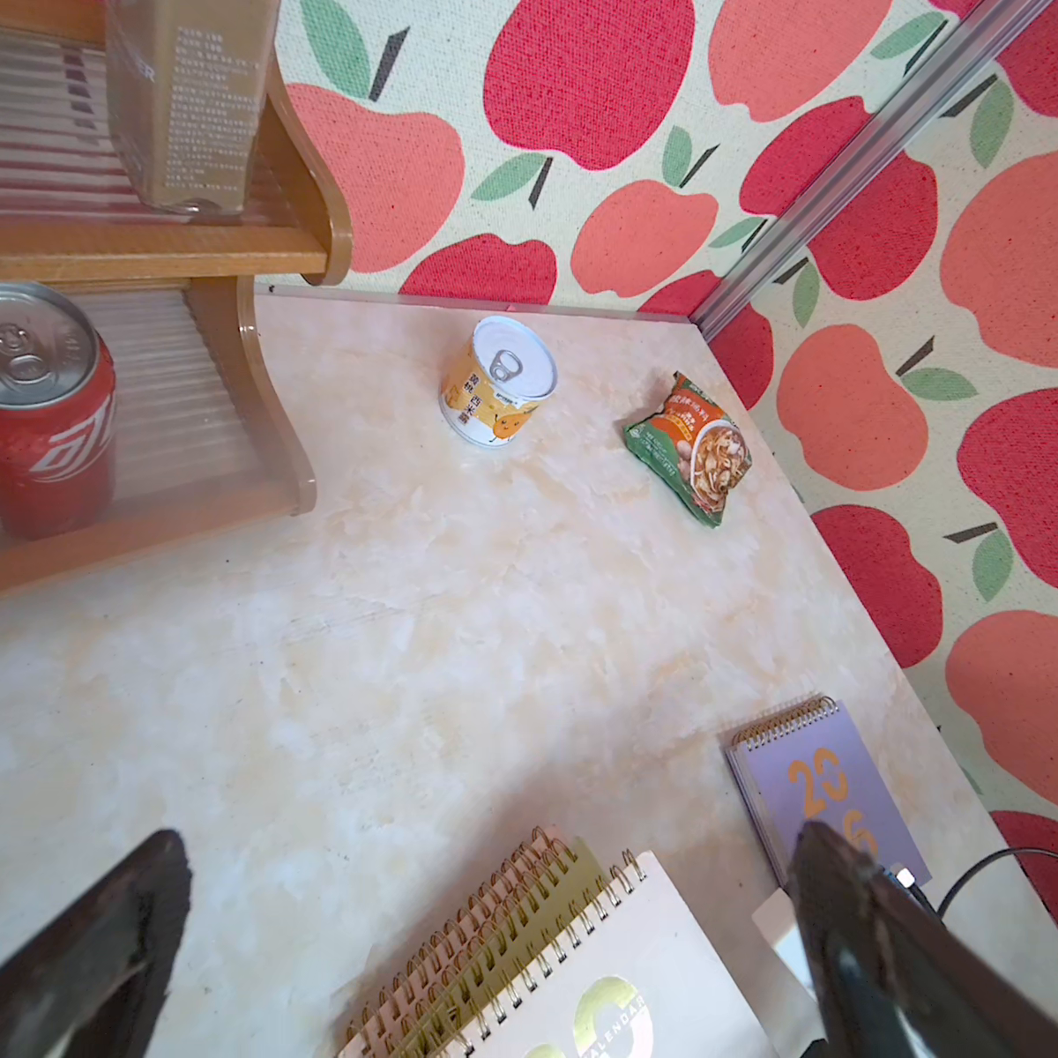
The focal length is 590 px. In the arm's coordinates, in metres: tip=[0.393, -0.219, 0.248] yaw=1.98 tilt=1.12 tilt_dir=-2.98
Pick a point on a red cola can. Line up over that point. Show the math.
Red cola can: at (11, 365)
Spot straight below the gripper: (246, 912)
Error right in the picture ≈ -0.132 m
Error up in the picture ≈ 0.151 m
Picture right, in the arm's axes = (cos(yaw), sin(yaw)) = (cos(1.98), sin(1.98)) = (-0.398, 0.917)
Picture up, in the arm's axes = (-sin(yaw), cos(yaw)) = (-0.917, -0.398)
Move = error right × picture right + error up × picture up = -0.132 × (-0.398, 0.917) + 0.151 × (-0.917, -0.398) = (-0.086, -0.181) m
Target = tip + move = (0.393, -0.219) + (-0.086, -0.181) = (0.307, -0.400) m
Length of the move = √((-0.086)² + (-0.181)²) = 0.200 m
Lined up before moving (within 0.02 m)? 0.200 ≥ 0.02, so no
